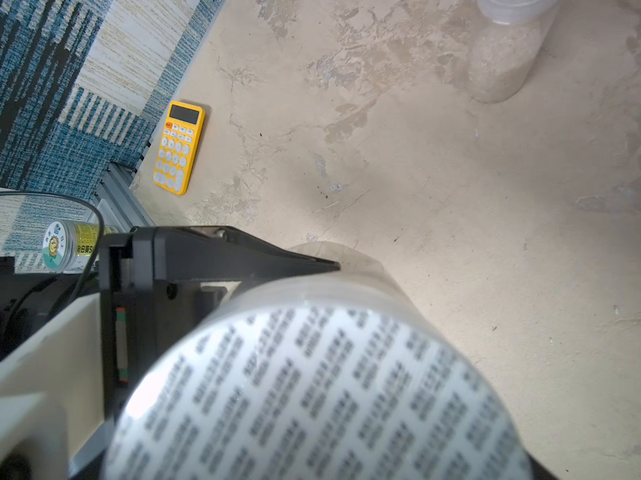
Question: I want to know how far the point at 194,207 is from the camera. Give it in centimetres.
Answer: Around 44.4 centimetres.

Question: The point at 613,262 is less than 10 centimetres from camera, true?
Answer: No

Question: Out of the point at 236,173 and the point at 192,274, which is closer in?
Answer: The point at 192,274 is closest.

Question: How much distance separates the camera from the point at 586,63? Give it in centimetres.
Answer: The depth is 25.6 centimetres.

